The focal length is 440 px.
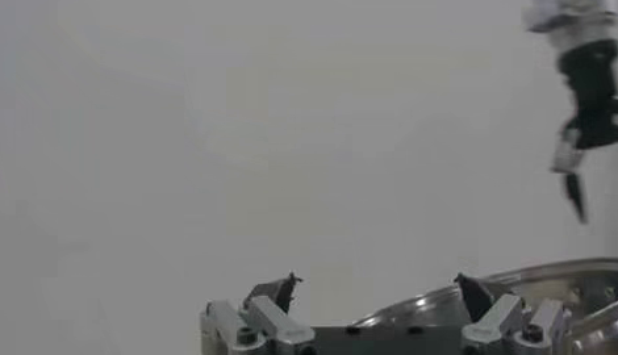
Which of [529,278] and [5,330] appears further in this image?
[5,330]

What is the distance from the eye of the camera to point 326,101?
29.41 inches

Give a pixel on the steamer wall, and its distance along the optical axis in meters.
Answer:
(589, 329), 0.239 meters

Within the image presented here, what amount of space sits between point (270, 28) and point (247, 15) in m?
0.041

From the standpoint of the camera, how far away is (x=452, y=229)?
0.763m

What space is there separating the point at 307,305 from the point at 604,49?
532 millimetres

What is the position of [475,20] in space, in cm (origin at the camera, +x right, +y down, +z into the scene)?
(33.4, -31.4, 84.5)

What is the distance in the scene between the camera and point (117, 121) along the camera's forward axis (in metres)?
0.672

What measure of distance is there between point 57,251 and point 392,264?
1.640 feet

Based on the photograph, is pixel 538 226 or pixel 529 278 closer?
pixel 529 278

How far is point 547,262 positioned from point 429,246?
0.833ft

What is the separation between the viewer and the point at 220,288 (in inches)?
25.98

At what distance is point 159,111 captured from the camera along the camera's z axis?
68.8 centimetres

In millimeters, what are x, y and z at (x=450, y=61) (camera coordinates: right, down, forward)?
(273, -223, 817)

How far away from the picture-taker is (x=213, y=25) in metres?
0.725

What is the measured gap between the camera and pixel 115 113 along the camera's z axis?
2.211 ft

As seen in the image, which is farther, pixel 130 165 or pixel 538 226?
pixel 538 226

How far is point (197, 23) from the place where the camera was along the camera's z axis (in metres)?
0.721
